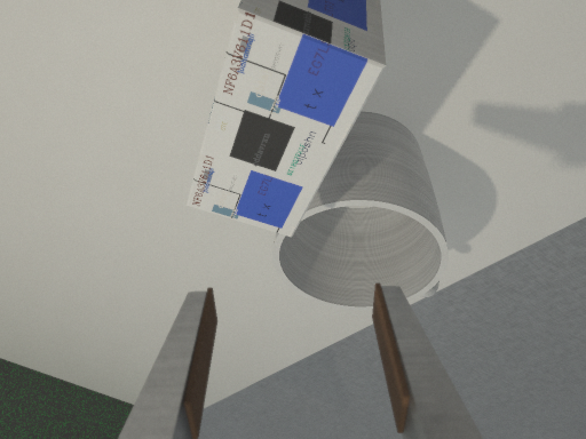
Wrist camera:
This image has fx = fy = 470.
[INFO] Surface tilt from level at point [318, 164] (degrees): 0
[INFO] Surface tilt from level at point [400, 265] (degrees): 87
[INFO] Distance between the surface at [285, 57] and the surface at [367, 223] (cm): 19.7
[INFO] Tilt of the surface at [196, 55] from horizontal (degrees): 0
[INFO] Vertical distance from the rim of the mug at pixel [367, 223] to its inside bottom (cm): 7.8
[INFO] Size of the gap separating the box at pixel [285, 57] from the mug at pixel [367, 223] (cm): 1.5
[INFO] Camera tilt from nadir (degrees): 47
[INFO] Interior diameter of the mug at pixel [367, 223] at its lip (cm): 8.5
